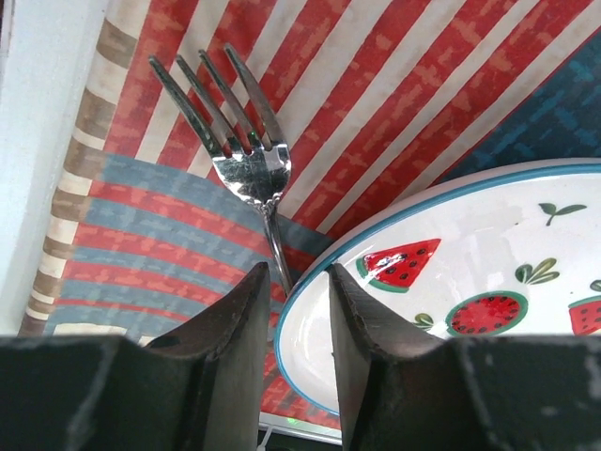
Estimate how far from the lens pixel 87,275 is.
approximately 0.156 m
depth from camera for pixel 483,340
approximately 0.034 m
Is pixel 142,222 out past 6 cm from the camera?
yes
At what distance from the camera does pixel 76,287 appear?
approximately 0.158 m
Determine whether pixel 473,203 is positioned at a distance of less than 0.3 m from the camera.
yes
